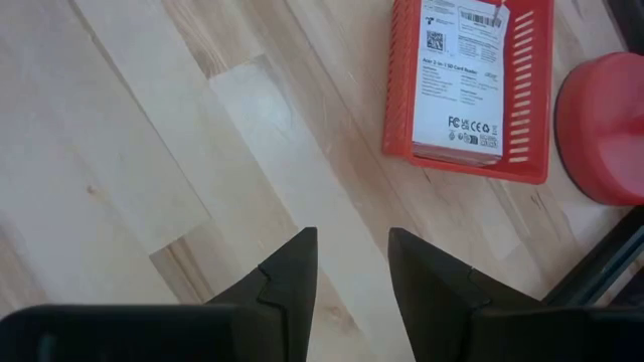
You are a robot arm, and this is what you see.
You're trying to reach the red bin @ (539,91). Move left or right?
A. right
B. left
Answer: A
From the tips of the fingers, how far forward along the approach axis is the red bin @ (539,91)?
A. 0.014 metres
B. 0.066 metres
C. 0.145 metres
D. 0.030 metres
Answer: C
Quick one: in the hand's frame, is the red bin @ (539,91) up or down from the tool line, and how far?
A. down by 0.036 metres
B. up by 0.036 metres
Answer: B
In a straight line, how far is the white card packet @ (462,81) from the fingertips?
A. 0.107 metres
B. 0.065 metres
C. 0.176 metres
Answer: C
